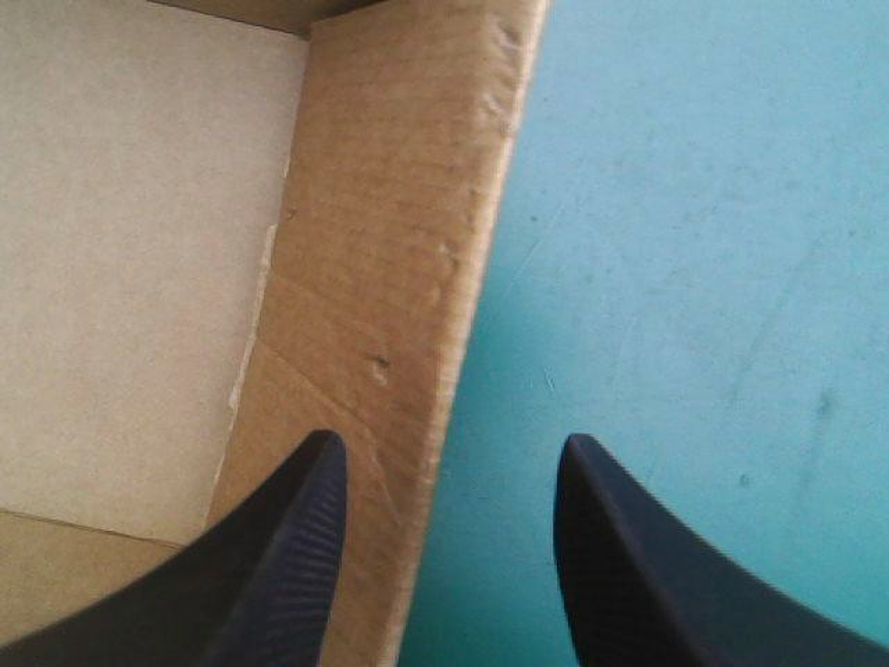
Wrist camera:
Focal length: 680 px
To line the gripper up with the box seen at (204, 316), it needs to move 8.2 cm to the left.
For the fingertips to be even with the box seen at (204, 316), the arm must advance 11.1 cm.
